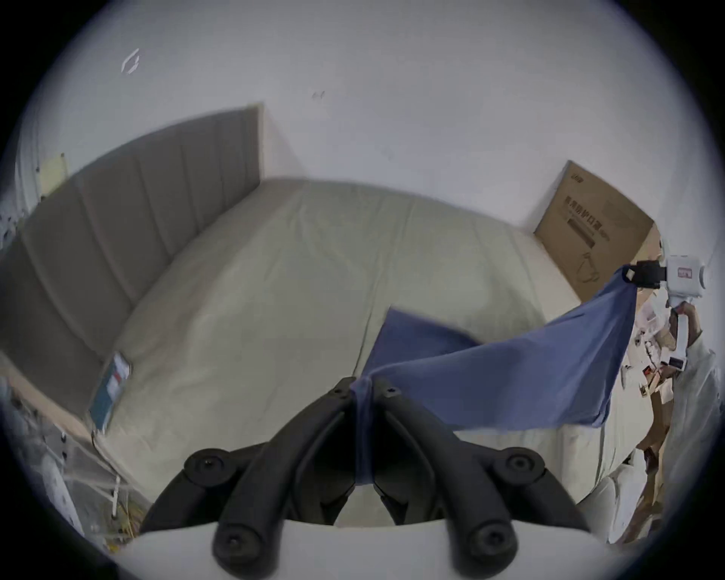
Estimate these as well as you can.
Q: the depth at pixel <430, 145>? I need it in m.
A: 0.763 m
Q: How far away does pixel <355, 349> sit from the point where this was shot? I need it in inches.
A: 14.3 in
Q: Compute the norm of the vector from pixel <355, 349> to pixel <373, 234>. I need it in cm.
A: 37.7 cm
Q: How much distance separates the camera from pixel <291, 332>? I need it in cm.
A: 37.0 cm
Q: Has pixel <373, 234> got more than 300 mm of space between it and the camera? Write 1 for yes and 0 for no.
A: 1
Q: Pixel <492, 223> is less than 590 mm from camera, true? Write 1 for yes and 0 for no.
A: 0
